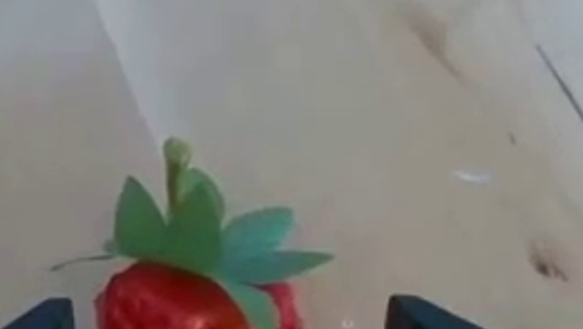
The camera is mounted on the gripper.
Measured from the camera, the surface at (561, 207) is 137 millimetres away.
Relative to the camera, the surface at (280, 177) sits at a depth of 137 millimetres.
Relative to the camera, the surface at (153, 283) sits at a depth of 103 millimetres.
